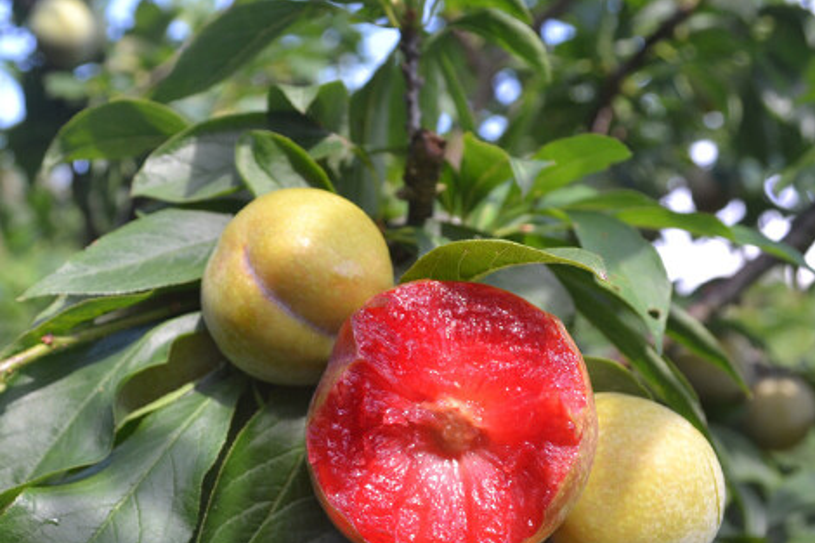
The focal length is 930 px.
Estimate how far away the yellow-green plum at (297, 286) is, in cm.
18.9
